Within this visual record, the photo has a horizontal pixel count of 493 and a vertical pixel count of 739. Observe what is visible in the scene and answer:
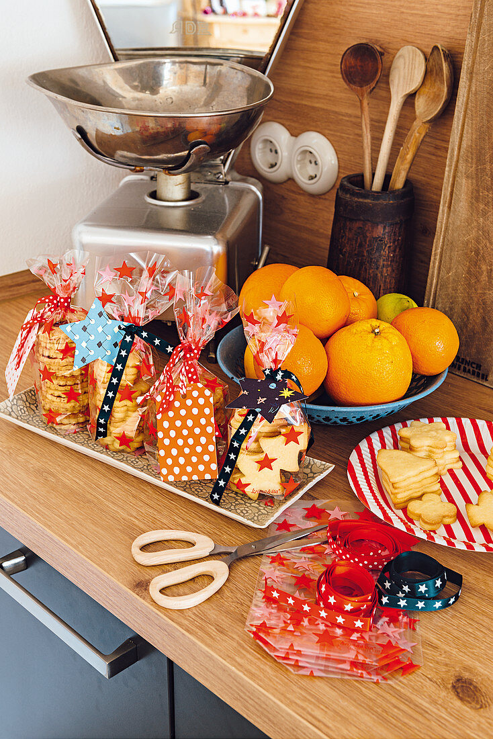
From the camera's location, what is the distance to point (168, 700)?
2.02 ft

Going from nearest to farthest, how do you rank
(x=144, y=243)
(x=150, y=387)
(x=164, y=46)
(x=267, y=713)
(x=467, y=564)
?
(x=267, y=713), (x=467, y=564), (x=150, y=387), (x=144, y=243), (x=164, y=46)

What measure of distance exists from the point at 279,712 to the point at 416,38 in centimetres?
86

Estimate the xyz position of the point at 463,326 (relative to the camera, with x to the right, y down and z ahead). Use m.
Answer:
(0.30, -0.06, 0.89)

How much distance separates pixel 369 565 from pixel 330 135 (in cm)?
73

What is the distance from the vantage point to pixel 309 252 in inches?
45.1

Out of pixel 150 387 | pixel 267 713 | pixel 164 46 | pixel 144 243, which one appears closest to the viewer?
pixel 267 713

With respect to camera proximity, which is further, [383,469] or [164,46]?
[164,46]

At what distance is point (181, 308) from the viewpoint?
25.6 inches

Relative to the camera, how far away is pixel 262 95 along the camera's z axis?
879 millimetres

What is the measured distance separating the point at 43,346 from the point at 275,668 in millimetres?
418

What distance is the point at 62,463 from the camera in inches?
27.7

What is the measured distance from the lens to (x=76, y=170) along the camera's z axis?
115 centimetres

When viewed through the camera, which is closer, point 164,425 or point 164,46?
point 164,425

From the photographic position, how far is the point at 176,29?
1.00m

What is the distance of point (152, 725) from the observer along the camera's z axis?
65cm

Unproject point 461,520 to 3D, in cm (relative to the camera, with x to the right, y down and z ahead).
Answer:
(22, 15, 64)

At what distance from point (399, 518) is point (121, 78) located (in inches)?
29.7

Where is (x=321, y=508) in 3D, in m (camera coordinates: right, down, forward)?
(0.08, 0.14, 0.64)

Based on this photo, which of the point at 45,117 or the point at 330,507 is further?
the point at 45,117

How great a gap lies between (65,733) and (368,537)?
493 mm

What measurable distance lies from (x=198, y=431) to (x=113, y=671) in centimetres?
24

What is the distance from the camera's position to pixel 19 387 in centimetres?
84
